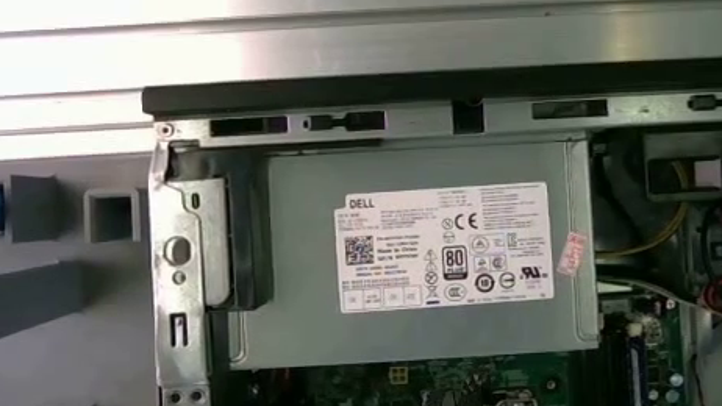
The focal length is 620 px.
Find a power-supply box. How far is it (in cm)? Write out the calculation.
Position in the image: (433, 261)
Edges: (273, 259), (586, 242)
Size in pixels = √((586 - 273)² + (259 - 242)²) = 313 px
Actual size ≈ 11.3 cm
Depth = focal length · actual size / size in pixels = 620 · 11.3 / 313 = 22.4 cm
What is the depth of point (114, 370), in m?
0.367
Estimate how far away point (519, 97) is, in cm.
21.4
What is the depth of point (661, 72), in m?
0.215
